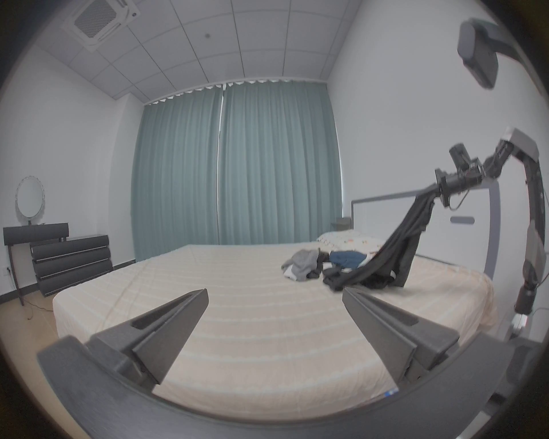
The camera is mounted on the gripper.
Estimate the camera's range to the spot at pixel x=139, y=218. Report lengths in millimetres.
1895 millimetres
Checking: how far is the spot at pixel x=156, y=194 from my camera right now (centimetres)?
188.1 centimetres
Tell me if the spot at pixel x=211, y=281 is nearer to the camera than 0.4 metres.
no
